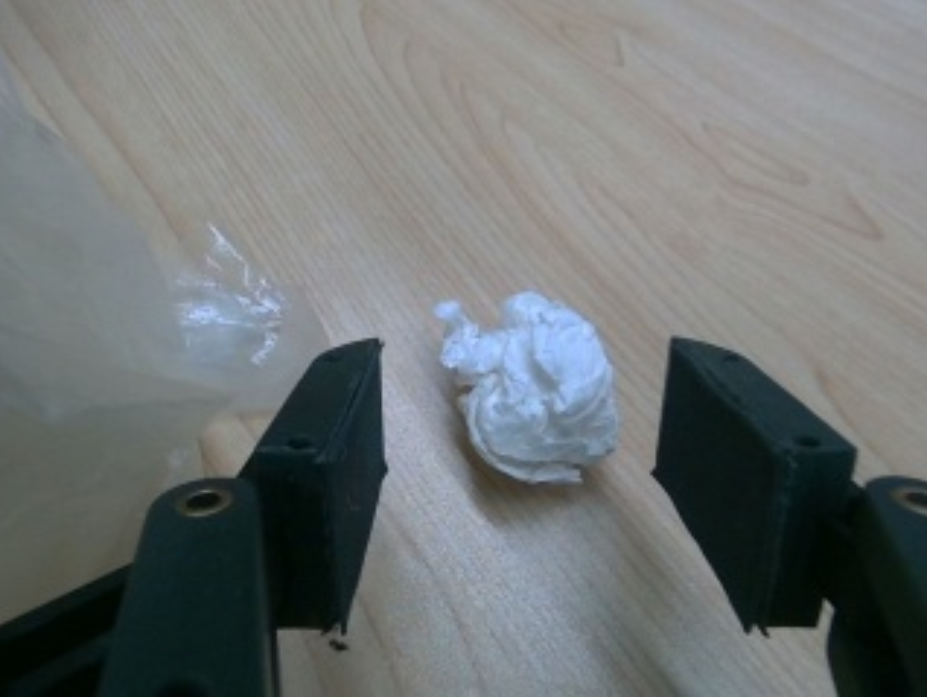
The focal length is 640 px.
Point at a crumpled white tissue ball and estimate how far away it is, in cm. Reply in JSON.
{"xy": [532, 386], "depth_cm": 11.8}
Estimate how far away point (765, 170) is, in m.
0.186
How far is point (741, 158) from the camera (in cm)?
18.8
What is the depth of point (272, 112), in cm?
20.3
